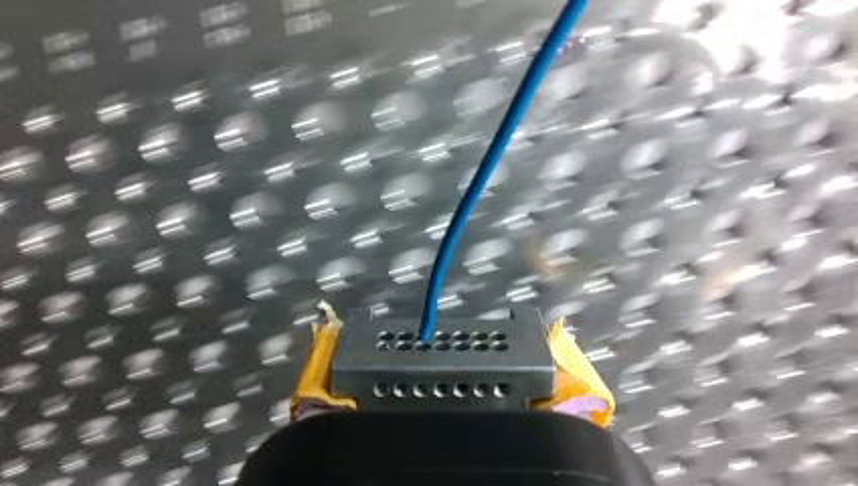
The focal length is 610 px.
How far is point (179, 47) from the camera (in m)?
0.148
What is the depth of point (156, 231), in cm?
16.3
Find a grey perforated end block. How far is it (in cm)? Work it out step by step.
Location: (484, 369)
Edges: (334, 358), (551, 358)
Apparent size = 551 - 334 = 217 px
Actual size ≈ 3.9 cm
Distance = focal length * actual size / apparent size = 610 * 3.9 / 217 = 11.0 cm
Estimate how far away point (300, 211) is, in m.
0.160
